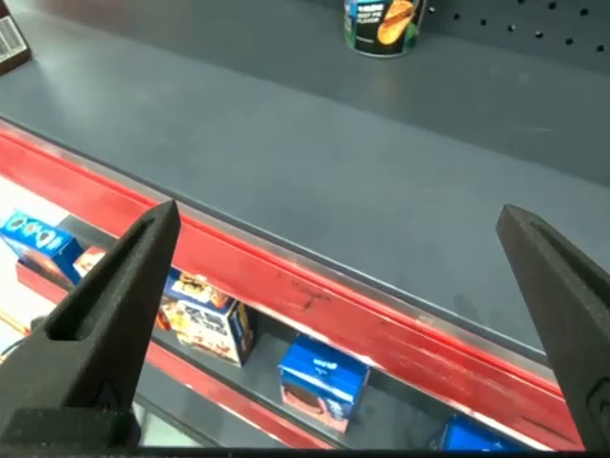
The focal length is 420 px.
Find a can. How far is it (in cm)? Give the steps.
Location: (383, 20)
Endpoints: (345, 28), (418, 28)
Apparent span = 418 - 345 = 73 px
Actual span ≈ 7.0 cm
Depth = focal length · actual span / apparent span = 420 · 7.0 / 73 = 40.3 cm
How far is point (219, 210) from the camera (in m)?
0.283
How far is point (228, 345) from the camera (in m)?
0.545
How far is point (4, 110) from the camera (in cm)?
34.1
